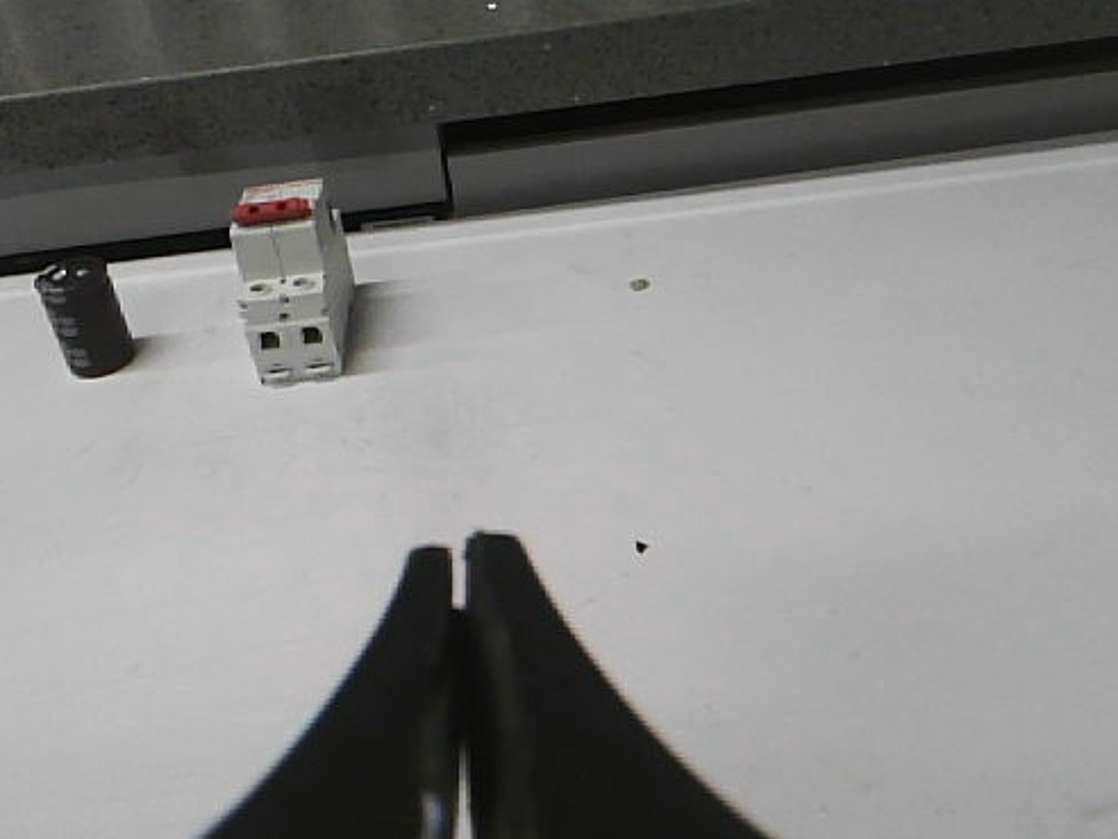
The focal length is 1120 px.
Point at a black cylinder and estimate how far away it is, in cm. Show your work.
Location: (73, 289)
Edge pixels: (64, 260), (108, 372)
Apparent span = √((108 − 64)² + (372 − 260)²) = 120 px
True span ≈ 5.2 cm
Distance from the camera = focal length × true span ÷ apparent span = 1120 × 5.2 ÷ 120 = 48.5 cm
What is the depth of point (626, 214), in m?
0.550
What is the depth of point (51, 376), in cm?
49.6
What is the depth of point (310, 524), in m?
0.387
